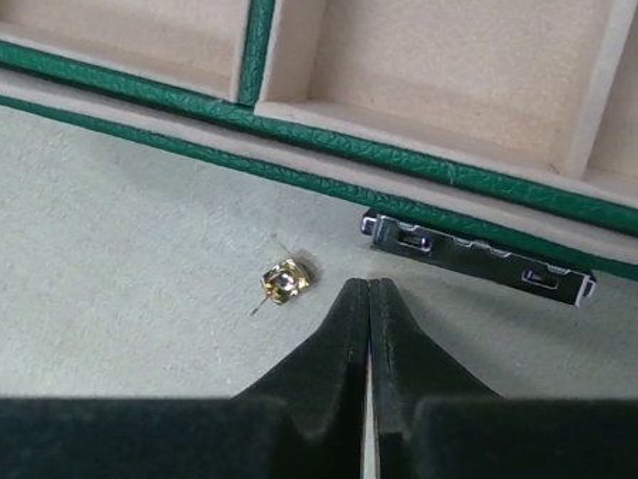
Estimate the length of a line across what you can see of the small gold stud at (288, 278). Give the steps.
Real size ≈ 1.3 cm
Endpoints: (265, 293), (309, 266)
Size in pixels = √((309 − 265)² + (293 − 266)²) = 52 px
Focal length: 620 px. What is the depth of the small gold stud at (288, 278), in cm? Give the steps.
Depth = focal length × real size / size in pixels = 620 × 1.3 / 52 = 15.5 cm
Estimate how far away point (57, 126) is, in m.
0.166
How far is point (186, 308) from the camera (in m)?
0.170
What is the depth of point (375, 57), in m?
0.103
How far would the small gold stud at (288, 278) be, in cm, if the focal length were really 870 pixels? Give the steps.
Depth = focal length × real size / size in pixels = 870 × 1.3 / 52 = 21.8 cm
